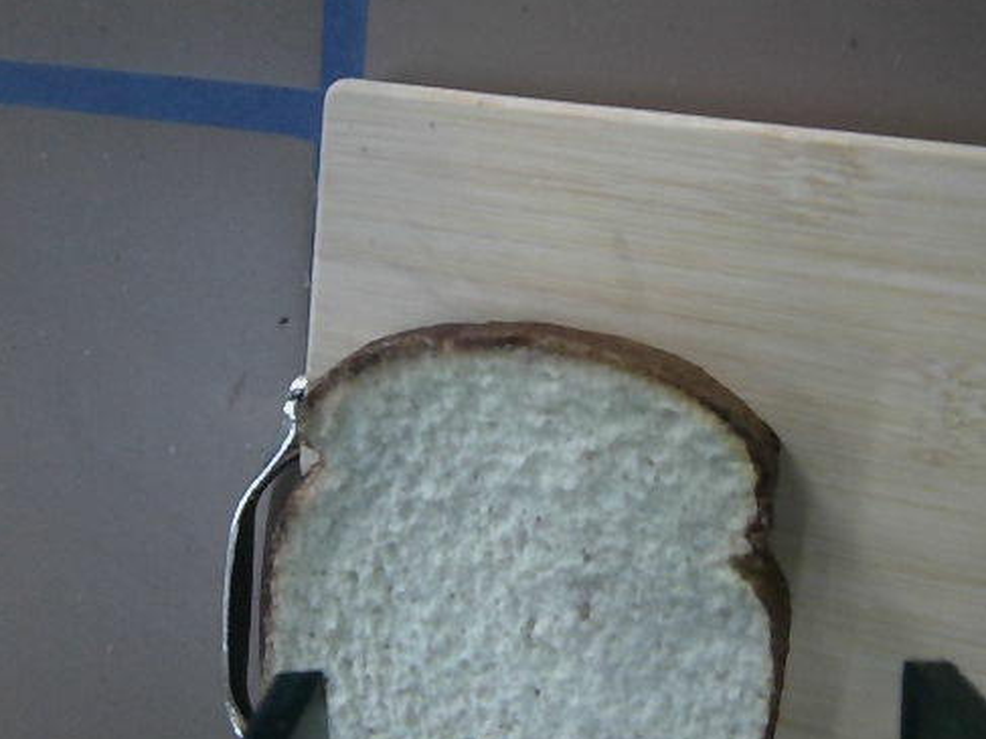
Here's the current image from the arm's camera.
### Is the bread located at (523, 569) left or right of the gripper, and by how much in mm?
15 to the left

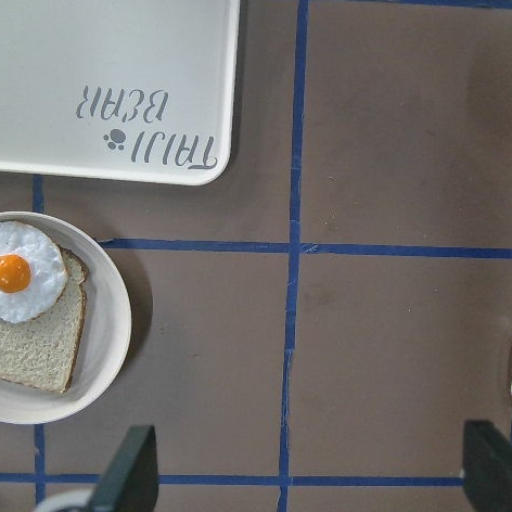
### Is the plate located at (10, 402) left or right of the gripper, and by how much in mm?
257 to the left

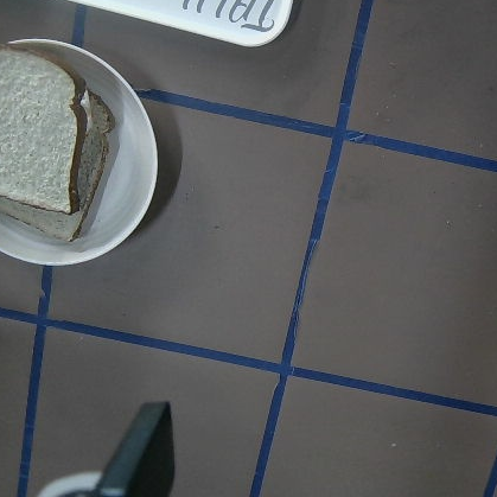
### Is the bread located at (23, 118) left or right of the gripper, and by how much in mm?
238 to the left

